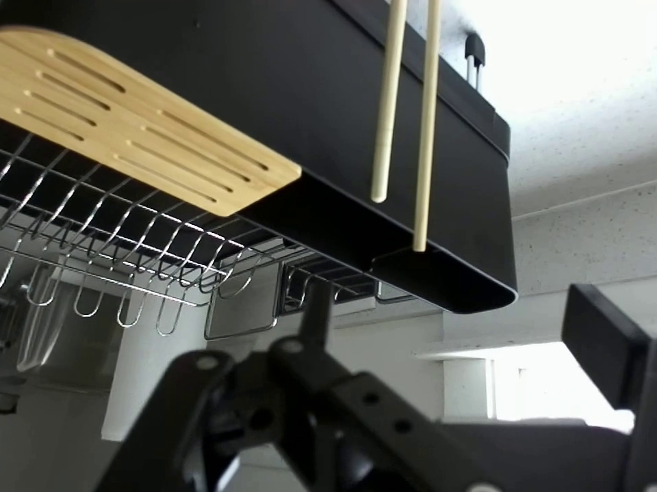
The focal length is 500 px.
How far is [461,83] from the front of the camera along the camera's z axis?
32.4 cm

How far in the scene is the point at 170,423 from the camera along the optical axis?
0.305 ft

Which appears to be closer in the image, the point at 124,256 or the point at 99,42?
the point at 99,42

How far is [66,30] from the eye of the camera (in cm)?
15.4

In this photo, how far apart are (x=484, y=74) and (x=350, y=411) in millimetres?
377

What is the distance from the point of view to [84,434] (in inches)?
49.76

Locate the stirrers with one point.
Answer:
(423,158)

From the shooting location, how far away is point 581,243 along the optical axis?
54.7cm

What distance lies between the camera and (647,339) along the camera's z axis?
123 millimetres

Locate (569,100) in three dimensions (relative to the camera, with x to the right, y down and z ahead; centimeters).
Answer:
(20.6, -12.5, 42.0)

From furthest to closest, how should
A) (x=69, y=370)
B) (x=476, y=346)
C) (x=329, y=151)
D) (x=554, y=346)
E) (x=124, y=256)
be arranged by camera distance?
1. (x=69, y=370)
2. (x=124, y=256)
3. (x=476, y=346)
4. (x=554, y=346)
5. (x=329, y=151)

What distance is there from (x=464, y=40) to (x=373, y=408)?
1.147 ft

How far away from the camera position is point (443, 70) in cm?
30.9

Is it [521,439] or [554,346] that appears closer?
[521,439]

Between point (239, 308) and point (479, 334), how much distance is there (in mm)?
289

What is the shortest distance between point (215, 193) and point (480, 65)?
24.1 centimetres

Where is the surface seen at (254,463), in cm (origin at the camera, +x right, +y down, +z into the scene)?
(-11.8, 35.0, 81.1)

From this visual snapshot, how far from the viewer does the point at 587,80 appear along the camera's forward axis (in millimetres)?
394
